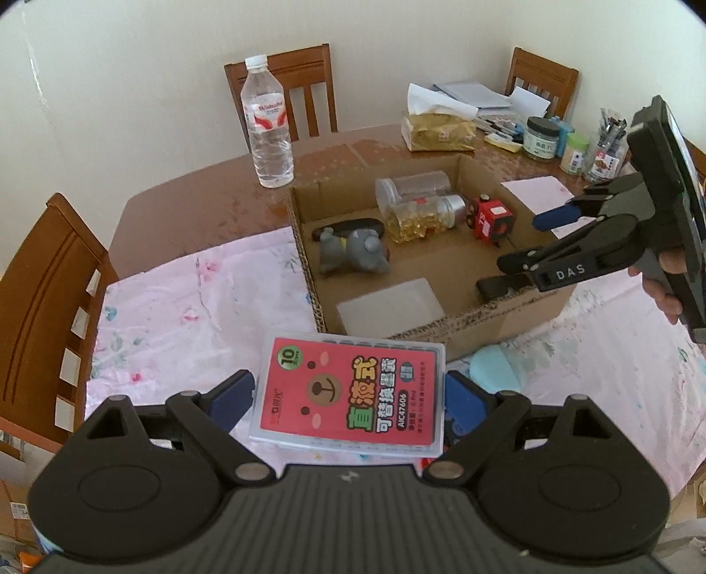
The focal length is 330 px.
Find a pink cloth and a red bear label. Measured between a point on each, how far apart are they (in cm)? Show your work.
Pink cloth: at (176, 318), depth ≈ 34.3 cm
Red bear label: at (348, 392), depth ≈ 13.7 cm
Difference across the image ≈ 20.0 cm
Depth difference = 34.3 - 13.7 = 20.6 cm
Total distance = sqrt(difference across the image^2 + depth difference^2) = sqrt(20.0^2 + 20.6^2) = 28.7 cm
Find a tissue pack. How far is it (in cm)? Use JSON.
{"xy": [436, 128], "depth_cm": 52.3}
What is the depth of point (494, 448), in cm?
6.5
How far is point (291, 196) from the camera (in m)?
0.367
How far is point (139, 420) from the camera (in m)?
0.072
